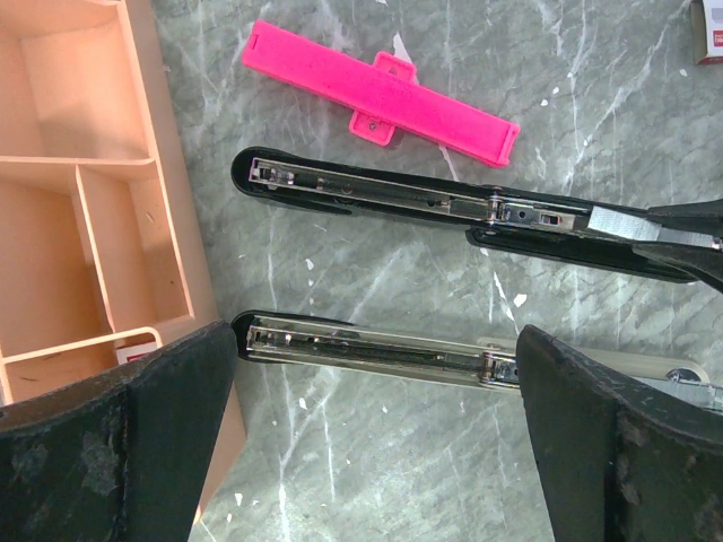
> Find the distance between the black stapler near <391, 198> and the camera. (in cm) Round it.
27 centimeters.
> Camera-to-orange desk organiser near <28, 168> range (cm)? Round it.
22 centimeters.
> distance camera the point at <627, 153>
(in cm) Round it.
29 centimeters.
